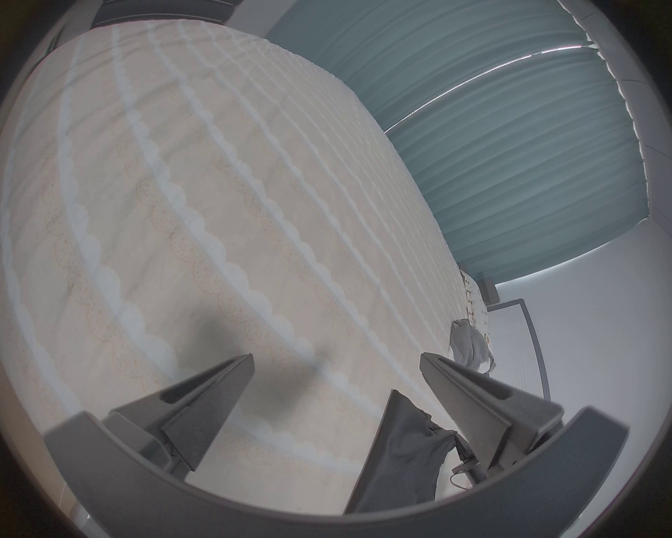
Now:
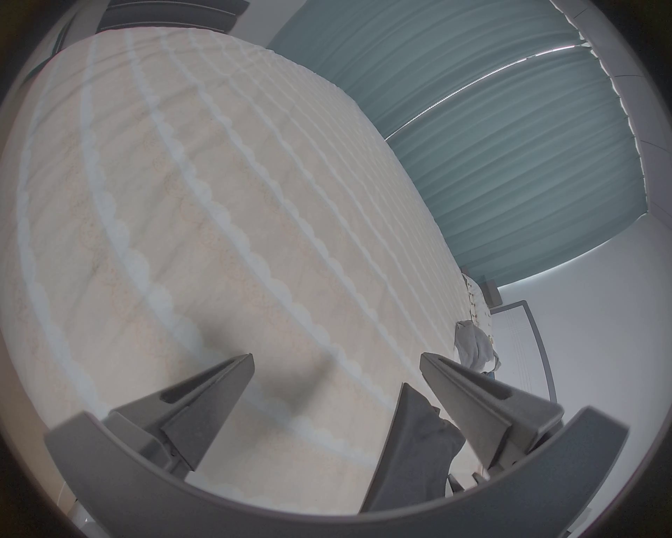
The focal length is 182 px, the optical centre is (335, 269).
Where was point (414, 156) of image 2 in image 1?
[414, 150]
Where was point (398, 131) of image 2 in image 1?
[398, 124]
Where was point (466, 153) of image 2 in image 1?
[467, 148]
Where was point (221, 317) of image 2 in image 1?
[194, 334]
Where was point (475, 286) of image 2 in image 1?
[473, 283]
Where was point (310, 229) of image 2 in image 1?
[295, 232]
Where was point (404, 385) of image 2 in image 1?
[393, 391]
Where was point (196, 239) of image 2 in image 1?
[168, 251]
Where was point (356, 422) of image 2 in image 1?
[342, 433]
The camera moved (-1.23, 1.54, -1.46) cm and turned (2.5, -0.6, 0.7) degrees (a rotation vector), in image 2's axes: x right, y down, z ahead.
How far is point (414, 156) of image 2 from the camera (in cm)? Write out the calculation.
Match in image 1: (414, 150)
Lens distortion: too large to triangulate
Estimated depth ≈ 123.0 cm
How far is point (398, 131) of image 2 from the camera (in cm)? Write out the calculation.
Match in image 1: (398, 124)
Lens distortion: too large to triangulate
Estimated depth ≈ 116.5 cm
